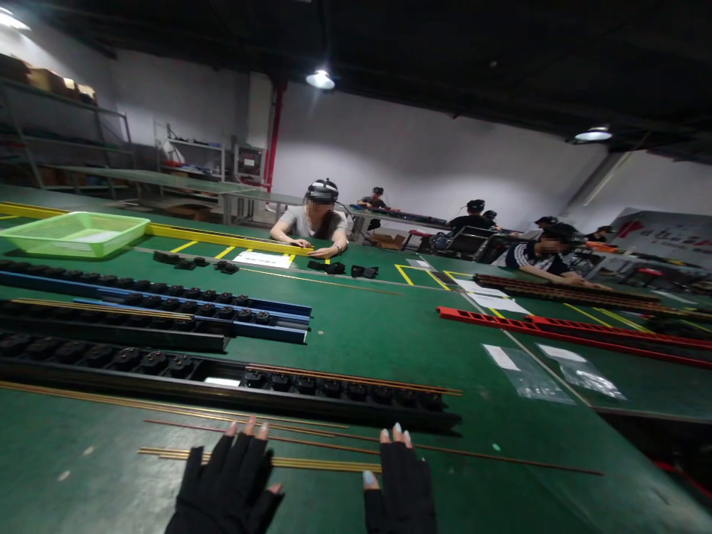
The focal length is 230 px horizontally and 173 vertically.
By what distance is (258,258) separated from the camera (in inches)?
38.60

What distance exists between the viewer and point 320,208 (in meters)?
1.422

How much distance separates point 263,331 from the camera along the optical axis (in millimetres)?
510

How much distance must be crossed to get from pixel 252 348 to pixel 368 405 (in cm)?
27.7

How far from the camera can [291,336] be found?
0.529 m

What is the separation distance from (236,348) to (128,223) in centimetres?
100.0

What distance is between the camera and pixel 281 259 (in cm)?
102.5

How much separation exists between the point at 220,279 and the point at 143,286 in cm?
22.7

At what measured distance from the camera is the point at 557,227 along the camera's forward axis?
2049mm

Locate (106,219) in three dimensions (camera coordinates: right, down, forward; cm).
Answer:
(-111.1, -28.0, 91.3)

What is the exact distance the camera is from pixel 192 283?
2.218 feet

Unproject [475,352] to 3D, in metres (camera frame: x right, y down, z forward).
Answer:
(0.321, 0.310, 0.672)

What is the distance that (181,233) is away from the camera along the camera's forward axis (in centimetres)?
97.0

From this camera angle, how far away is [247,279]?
80.1 centimetres

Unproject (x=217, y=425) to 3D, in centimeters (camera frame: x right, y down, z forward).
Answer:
(-21.2, 32.2, 33.4)
